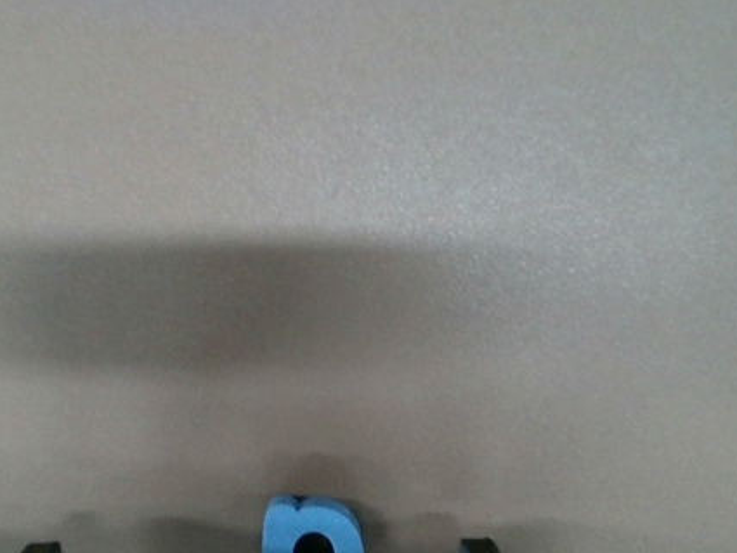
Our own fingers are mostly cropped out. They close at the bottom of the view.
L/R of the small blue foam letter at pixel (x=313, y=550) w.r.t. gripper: right
